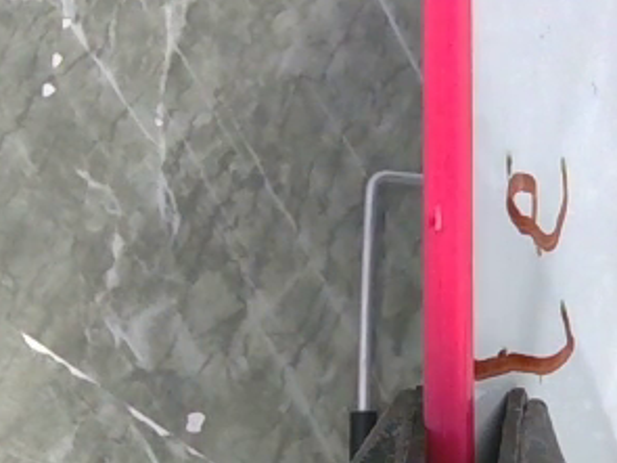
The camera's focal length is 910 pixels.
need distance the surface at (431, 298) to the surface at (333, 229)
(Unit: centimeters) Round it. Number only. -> 22
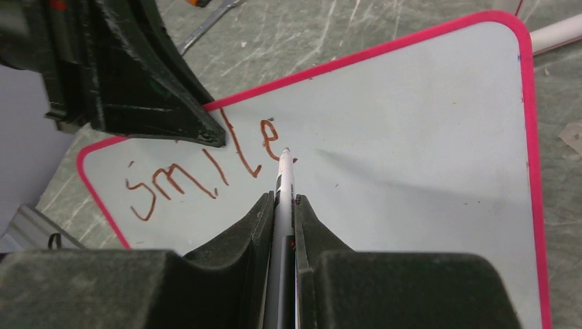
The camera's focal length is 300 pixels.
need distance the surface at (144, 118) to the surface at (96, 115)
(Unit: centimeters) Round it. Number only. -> 3
